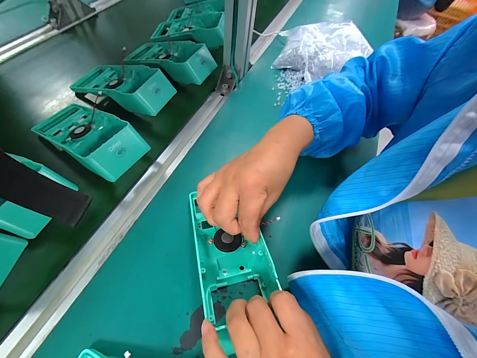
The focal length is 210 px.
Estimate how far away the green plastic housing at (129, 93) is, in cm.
38.9
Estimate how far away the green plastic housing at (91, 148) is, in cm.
32.8
